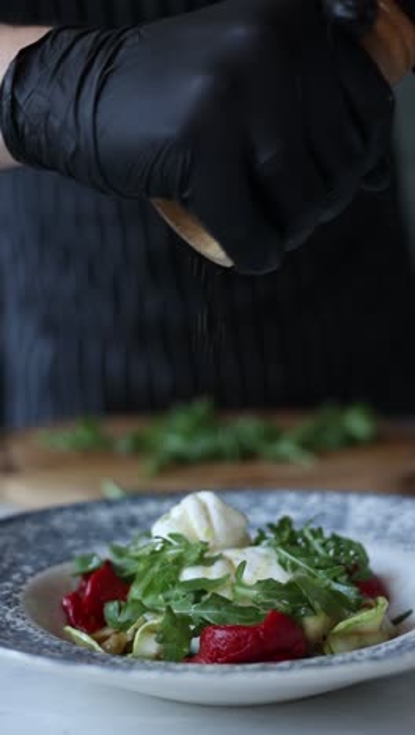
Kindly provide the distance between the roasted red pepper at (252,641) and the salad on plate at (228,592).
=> 58 mm
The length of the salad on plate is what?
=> 173 mm
